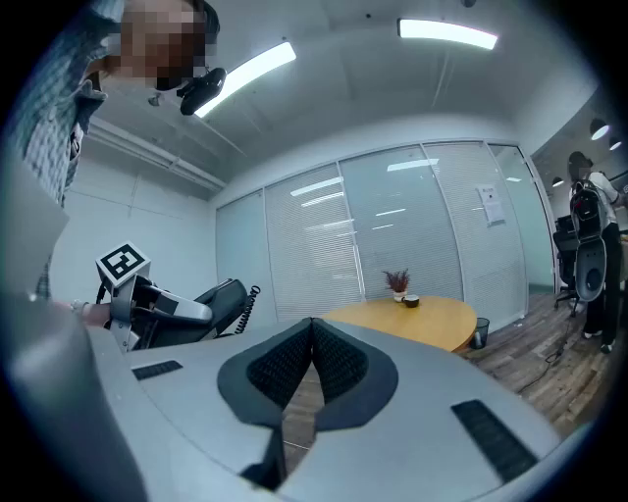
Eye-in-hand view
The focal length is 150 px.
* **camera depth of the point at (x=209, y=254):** 209cm.
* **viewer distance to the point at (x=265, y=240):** 184cm.
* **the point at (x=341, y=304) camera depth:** 148cm.
